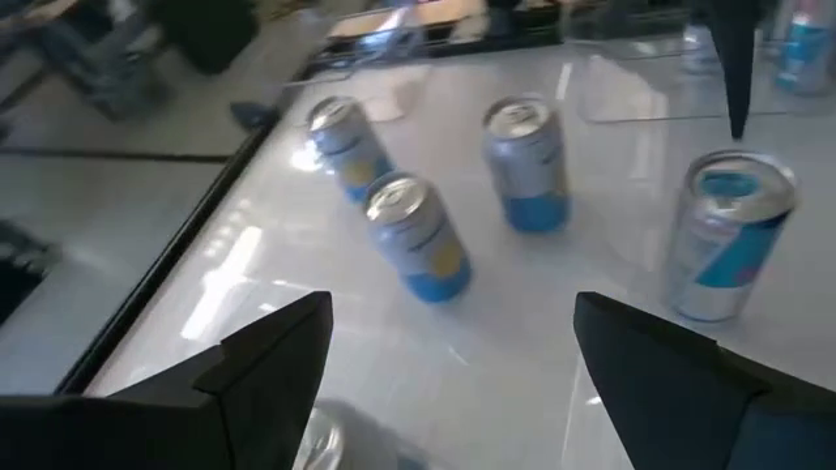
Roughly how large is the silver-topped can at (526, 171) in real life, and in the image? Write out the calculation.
Physical span ≈ 12.4 cm
Opposite edges: (518, 97), (533, 231)
Span in the image = √((533 − 518)² + (231 − 97)²) = 135 px
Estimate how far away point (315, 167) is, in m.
0.605
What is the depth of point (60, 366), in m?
1.799
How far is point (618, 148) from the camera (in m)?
0.441
